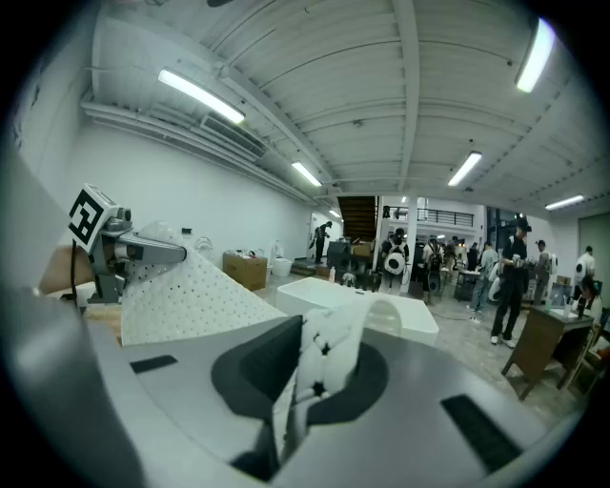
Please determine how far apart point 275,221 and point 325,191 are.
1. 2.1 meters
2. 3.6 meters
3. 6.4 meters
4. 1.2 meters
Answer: 1.
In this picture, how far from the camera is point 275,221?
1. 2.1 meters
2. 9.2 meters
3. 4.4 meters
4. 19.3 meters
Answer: 3.
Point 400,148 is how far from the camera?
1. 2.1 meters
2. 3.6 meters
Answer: 1.
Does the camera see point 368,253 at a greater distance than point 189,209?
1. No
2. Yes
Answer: 2.
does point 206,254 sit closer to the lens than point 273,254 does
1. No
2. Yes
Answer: 2.
